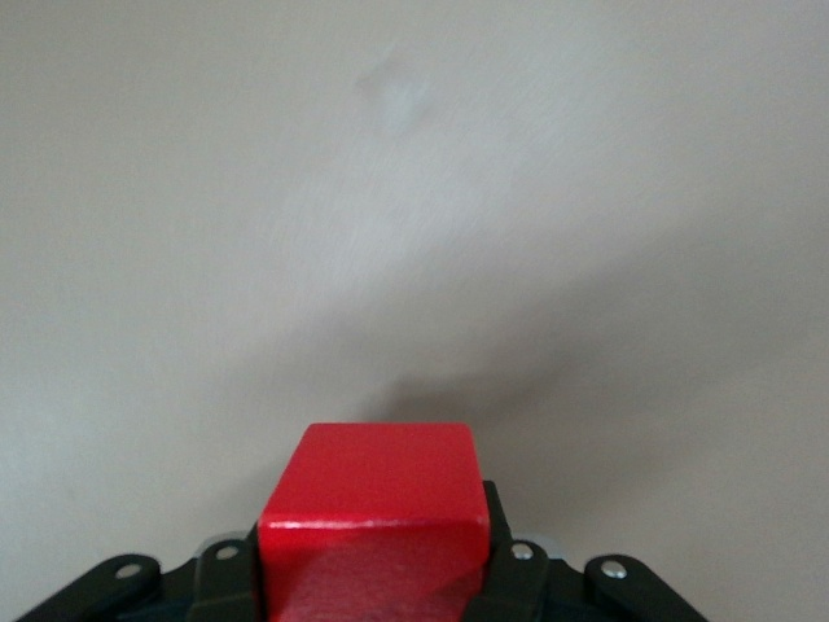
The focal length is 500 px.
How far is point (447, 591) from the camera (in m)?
0.11
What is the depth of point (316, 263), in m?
0.22
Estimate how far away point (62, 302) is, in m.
0.22
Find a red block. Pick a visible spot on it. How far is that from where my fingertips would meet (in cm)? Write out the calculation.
Where the fingertips would meet: pixel (387, 506), depth ≈ 16.4 cm
Red block: pixel (376, 517), depth ≈ 10.9 cm
Forward = object depth - fingertip depth = 10.9 - 16.4 = -5.5 cm
Right of the fingertips ≈ 0.1 cm
Down from the fingertips ≈ -1.8 cm
Straight-line distance = √(forward² + right² + down²) = √((-5.5)² + 0.1² + (-1.8)²) = 5.8 cm
